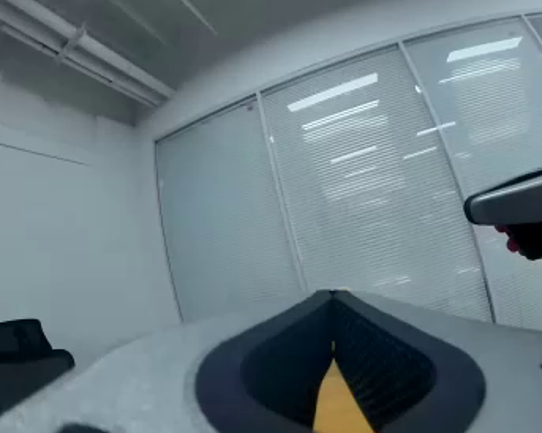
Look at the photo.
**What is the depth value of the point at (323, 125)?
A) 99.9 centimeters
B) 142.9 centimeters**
B

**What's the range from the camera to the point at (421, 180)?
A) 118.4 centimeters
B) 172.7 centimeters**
A

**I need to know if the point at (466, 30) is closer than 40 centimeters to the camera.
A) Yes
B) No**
B

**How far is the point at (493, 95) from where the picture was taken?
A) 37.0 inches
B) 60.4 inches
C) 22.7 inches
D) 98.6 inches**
A

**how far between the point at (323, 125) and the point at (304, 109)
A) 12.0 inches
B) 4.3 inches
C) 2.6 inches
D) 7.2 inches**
D

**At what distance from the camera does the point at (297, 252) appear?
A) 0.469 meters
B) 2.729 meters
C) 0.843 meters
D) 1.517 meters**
D

